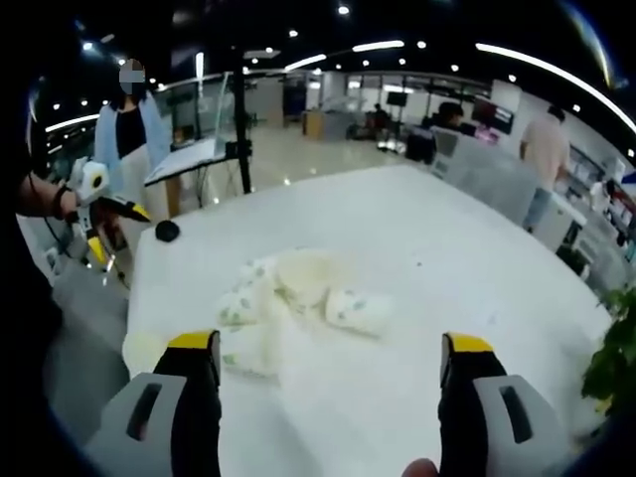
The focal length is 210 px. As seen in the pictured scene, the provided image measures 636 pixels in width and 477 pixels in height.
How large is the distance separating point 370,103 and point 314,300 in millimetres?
5995

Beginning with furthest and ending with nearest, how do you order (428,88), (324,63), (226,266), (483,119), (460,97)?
(324,63), (428,88), (460,97), (483,119), (226,266)

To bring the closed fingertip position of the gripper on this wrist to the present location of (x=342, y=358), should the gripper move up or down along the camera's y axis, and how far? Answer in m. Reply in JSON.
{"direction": "down", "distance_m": 0.104}

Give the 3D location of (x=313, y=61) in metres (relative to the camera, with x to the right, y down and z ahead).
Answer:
(-0.431, -5.108, 4.322)

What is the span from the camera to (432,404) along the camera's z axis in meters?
0.191

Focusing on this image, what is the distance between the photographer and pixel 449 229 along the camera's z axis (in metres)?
0.532

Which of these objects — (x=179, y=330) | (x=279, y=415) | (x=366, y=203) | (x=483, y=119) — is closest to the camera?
(x=279, y=415)

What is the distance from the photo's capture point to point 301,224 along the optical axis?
51.0 cm

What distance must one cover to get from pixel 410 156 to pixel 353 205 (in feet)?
13.752

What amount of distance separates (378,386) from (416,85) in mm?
6009

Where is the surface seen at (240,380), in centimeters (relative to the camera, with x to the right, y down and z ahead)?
(-11.6, 18.3, 21.7)

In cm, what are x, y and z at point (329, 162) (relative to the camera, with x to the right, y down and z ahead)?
(1.3, -138.4, 351.3)

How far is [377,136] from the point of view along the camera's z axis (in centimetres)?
495.9

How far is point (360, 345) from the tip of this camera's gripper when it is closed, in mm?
176

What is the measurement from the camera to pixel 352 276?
0.381m

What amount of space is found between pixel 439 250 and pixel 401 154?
4426mm

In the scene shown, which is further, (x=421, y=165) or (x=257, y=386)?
(x=421, y=165)

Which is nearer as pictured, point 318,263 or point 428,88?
point 318,263

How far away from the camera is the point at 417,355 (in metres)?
0.257

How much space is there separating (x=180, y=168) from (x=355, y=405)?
0.665 metres

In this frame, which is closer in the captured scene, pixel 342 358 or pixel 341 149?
pixel 342 358

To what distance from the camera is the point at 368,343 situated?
10.85 inches

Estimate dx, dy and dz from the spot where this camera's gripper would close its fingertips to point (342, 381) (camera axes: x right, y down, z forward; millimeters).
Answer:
(6, 125, 102)

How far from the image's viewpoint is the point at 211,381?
6.5cm

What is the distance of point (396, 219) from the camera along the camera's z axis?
1.808 feet

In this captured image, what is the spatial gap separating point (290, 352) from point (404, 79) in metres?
6.171

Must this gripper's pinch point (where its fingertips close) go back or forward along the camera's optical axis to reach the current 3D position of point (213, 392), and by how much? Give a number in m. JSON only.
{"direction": "back", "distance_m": 0.065}
